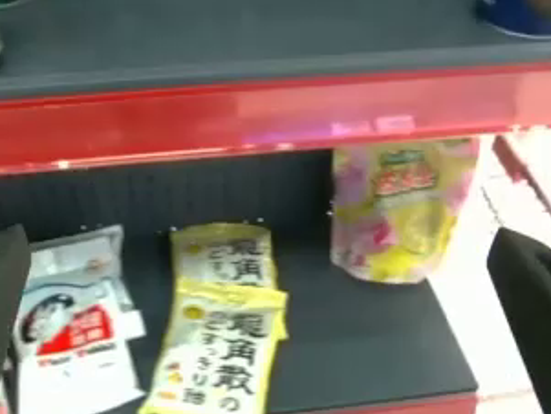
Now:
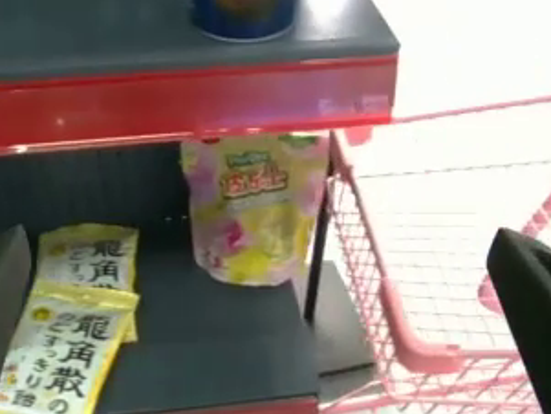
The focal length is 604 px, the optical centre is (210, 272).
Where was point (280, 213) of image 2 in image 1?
[428, 211]
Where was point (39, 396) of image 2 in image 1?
[208, 394]
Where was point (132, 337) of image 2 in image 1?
[284, 335]
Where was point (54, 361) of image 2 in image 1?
[216, 359]
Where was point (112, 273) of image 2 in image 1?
[255, 272]
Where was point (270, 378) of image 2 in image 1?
[427, 374]
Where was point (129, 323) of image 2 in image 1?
[279, 321]
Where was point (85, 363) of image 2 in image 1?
[248, 361]
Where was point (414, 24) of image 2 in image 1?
hidden
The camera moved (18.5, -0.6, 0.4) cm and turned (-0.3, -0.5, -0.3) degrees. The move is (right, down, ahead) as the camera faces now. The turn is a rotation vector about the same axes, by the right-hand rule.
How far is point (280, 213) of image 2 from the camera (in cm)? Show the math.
Same point in image 1: (428, 211)
Lens distortion: small
Corrected for the turn = (428, 211) rotated by (0.3, 0.5, 0.3) degrees = (434, 209)
Disparity in x = 434 − 280 = 154 px
Pixels from centre = 434 − 210 = 224 px
Depth = (focal length × move right − pixels from centre × move ahead) / disparity = (604 × 18.5 − 224 × 0.4) / 154 = (11174 − 89.6) / 154 = 11084.4 / 154 = 72.0 cm
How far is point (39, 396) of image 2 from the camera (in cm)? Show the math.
Same point in image 1: (208, 394)
Lens distortion: small
Corrected for the turn = (208, 394) rotated by (0.3, 0.5, 0.3) degrees = (213, 391)
Disparity in x = 213 − 39 = 174 px
Pixels from centre = 213 − 210 = 3 px
Depth = (focal length × move right − pixels from centre × move ahead) / disparity = (604 × 18.5 − 3 × 0.4) / 174 = (11174 − 1.2) / 174 = 11172.8 / 174 = 64.2 cm
